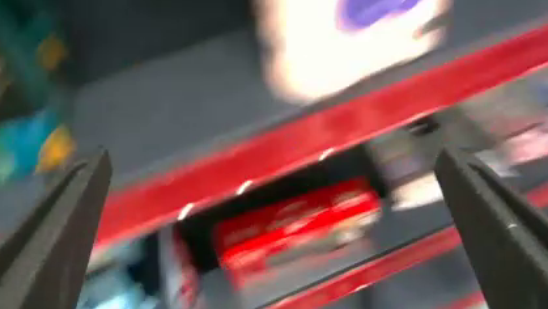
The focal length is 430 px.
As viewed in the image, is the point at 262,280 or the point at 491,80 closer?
the point at 491,80

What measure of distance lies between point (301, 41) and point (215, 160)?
114mm

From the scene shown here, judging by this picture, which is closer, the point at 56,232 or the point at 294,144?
the point at 56,232

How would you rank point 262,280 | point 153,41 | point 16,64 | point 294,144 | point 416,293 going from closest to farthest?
1. point 16,64
2. point 294,144
3. point 153,41
4. point 262,280
5. point 416,293

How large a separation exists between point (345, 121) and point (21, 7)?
30.7 centimetres

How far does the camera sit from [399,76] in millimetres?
385

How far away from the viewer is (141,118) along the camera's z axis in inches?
15.04

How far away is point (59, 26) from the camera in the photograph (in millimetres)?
487

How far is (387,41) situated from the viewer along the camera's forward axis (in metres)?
0.361

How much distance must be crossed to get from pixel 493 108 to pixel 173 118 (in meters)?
0.702

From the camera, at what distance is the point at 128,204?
336 mm

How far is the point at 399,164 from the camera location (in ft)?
2.622

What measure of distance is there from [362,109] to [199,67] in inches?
6.35

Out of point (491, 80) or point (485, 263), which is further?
point (491, 80)

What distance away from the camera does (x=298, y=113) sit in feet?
1.203

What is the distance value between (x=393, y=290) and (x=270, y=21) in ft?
3.067

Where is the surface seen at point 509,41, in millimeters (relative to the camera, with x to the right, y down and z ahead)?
(210, -101, 407)

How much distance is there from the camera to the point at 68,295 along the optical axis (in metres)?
0.089

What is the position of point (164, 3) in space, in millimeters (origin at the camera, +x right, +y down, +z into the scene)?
(-129, -174, 496)

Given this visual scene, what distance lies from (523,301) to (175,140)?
305 mm

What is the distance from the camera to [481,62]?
0.403 meters

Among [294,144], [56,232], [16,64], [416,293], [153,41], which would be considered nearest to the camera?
[56,232]

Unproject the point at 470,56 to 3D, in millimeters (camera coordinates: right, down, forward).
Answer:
(171, -85, 396)
